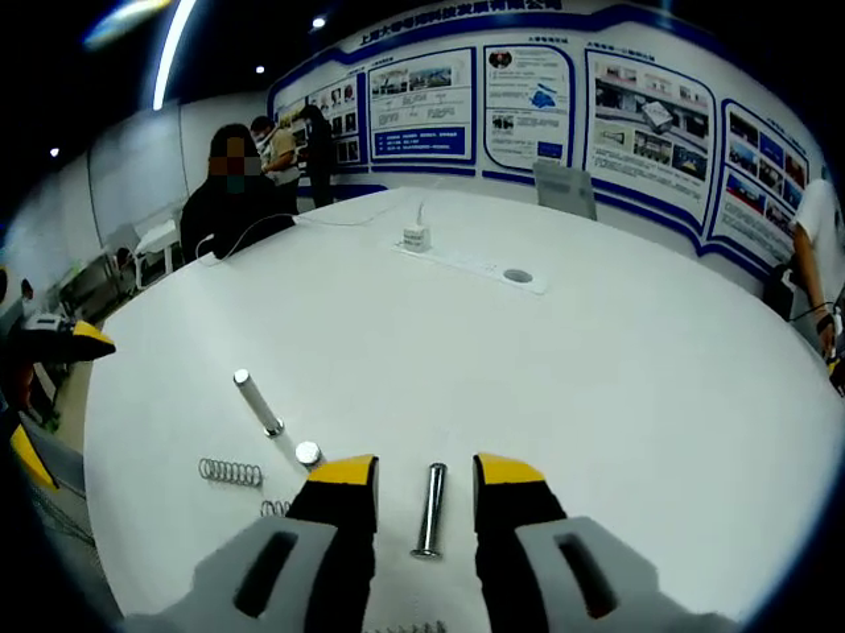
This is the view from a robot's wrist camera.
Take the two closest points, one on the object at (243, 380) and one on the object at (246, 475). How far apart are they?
27 mm.
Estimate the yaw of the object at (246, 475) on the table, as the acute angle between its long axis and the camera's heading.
84°.
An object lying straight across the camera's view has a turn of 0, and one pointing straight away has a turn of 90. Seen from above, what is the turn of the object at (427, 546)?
84°.
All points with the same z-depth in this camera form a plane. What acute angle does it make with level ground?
56°.
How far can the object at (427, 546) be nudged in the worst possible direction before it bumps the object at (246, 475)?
106 mm.
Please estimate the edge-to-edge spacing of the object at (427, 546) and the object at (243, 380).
108 mm.
